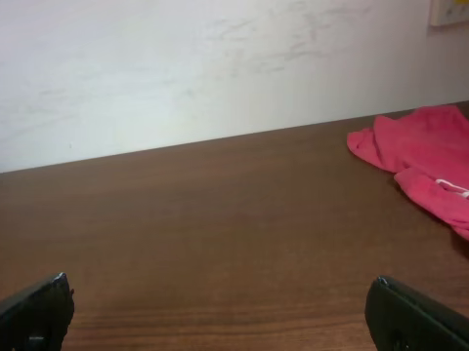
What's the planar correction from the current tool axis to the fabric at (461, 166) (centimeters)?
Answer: right 30.3 / down 8.3
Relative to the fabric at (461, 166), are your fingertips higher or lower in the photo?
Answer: lower
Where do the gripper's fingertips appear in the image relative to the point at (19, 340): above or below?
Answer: above
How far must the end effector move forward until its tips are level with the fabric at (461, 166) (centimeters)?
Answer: 29.4
